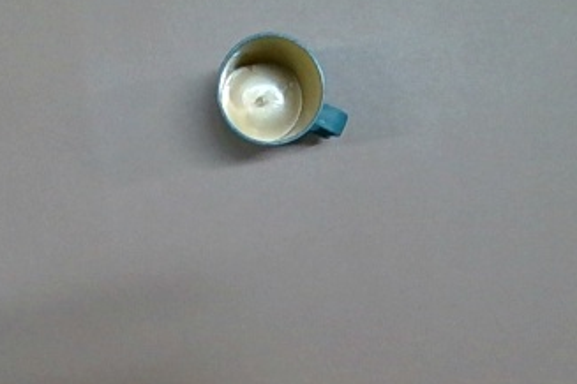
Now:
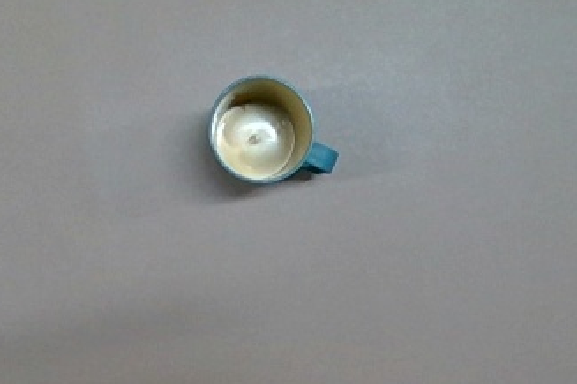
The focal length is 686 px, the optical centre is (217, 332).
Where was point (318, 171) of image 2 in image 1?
[327, 134]
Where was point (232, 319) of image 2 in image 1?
[235, 286]
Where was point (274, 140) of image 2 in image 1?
[281, 102]
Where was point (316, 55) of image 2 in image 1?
[326, 14]
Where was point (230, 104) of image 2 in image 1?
[237, 64]
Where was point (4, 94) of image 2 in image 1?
[4, 50]
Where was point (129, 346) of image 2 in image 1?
[131, 311]
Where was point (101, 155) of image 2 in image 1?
[104, 115]
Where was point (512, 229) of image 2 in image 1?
[521, 197]
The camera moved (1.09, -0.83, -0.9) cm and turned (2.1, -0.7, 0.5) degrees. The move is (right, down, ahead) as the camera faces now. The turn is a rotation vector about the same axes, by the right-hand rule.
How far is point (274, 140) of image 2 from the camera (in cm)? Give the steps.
Match in image 1: (281, 102)
Lens distortion: small
Without the rotation = (281, 102) rotated by (-2.1, 0.7, -0.5) degrees = (287, 129)
Disparity in x = 287 - 274 = 13 px
Pixels from centre = 287 - 217 = 70 px
Depth = (focal length · move right - pixels from centre · move ahead) / disparity = (686 · 1.09 - 70 · (-0.9)) / 13 = (747.74 - (-63)) / 13 = 810.74 / 13 = 62.4 cm
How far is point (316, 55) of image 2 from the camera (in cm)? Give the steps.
Match in image 1: (326, 14)
Lens distortion: small
Without the rotation = (326, 14) rotated by (-2.1, 0.7, -0.5) degrees = (330, 43)
Disparity in x = 330 - 316 = 14 px
Pixels from centre = 330 - 217 = 113 px
Depth = (focal length · move right - pixels from centre · move ahead) / disparity = (686 · 1.09 - 113 · (-0.9)) / 14 = (747.74 - (-101.7)) / 14 = 849.44 / 14 = 60.7 cm
